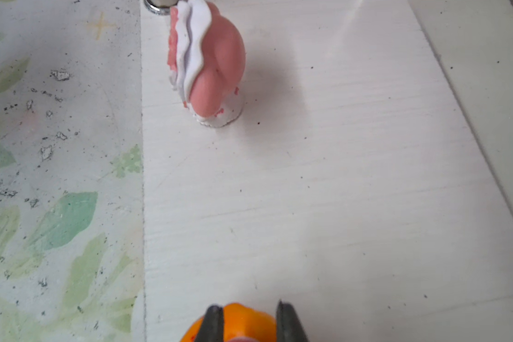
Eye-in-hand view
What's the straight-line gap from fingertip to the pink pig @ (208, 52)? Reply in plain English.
Straight-line range from the fingertips to the pink pig @ (208, 52): 10.1 cm.
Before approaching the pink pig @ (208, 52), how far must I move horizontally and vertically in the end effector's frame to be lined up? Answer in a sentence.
To center the pink pig @ (208, 52) on the tool axis, the gripper moves 1.7 cm left and 6.0 cm up.
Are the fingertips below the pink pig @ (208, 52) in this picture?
Yes.
